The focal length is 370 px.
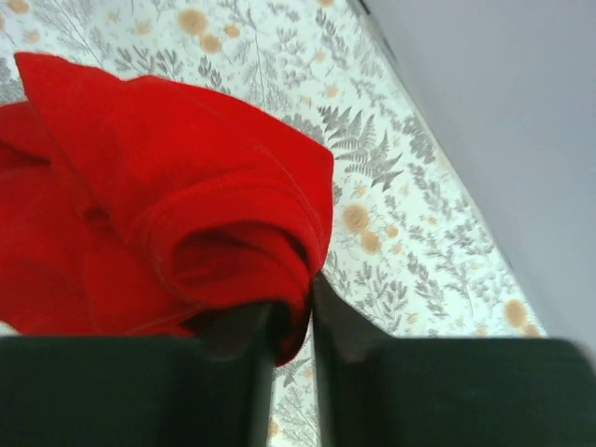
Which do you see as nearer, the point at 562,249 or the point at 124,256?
the point at 124,256

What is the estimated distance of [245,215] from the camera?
12.5cm

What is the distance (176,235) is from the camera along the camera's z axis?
0.398 feet

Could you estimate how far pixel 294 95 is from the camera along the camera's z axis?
1.729 ft

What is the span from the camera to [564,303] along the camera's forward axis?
536 mm

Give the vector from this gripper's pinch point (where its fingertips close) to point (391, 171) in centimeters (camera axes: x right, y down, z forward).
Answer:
(14.0, -10.2, 39.5)

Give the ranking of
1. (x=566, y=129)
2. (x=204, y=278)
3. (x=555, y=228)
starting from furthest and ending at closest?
(x=555, y=228) > (x=566, y=129) > (x=204, y=278)

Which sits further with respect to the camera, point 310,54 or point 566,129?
point 310,54

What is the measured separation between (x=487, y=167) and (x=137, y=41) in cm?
52.5

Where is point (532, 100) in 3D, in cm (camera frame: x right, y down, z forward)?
(28.6, -15.6, 44.2)

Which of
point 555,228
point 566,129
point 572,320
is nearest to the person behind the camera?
point 566,129

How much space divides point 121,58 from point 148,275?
0.451 metres

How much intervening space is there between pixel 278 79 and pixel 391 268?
1.033ft

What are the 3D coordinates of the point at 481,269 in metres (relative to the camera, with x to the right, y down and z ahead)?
(0.279, 0.064, 0.554)

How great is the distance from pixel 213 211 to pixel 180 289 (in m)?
0.028

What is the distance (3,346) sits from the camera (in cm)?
3.4

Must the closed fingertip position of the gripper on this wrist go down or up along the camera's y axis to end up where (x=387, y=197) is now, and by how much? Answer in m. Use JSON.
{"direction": "up", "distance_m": 0.063}

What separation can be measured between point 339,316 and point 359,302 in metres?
0.419

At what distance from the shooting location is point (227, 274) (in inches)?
4.78

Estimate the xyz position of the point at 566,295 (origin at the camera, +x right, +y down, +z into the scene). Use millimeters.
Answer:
(391, 99, 527)

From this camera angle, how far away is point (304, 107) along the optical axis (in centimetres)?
52.8

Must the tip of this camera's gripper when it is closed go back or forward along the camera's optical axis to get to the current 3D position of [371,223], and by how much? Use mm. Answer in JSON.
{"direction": "forward", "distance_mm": 373}

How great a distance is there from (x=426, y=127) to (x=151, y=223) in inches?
21.16

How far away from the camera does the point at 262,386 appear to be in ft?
0.263

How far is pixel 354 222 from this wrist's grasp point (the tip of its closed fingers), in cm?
37.6

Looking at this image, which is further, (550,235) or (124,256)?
(550,235)

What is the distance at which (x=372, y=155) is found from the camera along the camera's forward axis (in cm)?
54.2
